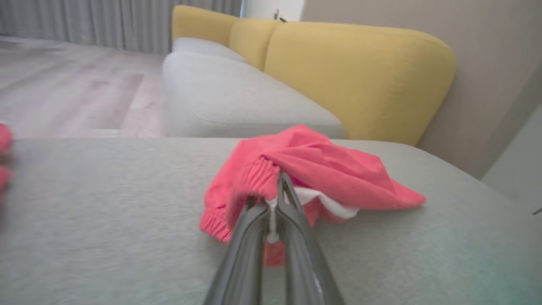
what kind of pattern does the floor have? pale wood grain
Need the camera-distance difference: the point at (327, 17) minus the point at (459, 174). 90.5 centimeters, approximately.
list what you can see A red and white garment, gripper jaws, and a grey sofa with yellow backrests.
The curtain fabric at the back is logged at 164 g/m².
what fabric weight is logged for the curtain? 164 g/m²
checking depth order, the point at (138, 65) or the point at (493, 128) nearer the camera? The point at (493, 128) is closer.
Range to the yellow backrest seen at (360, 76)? The yellow backrest seen at (360, 76) sits about 75.9 centimeters away.
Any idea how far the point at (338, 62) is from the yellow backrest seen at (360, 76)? Around 14.8 centimeters.
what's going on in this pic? A gripper is at a crumpled red and white piece of clothing on a grey surface, with yellow sofa backrests behind it.
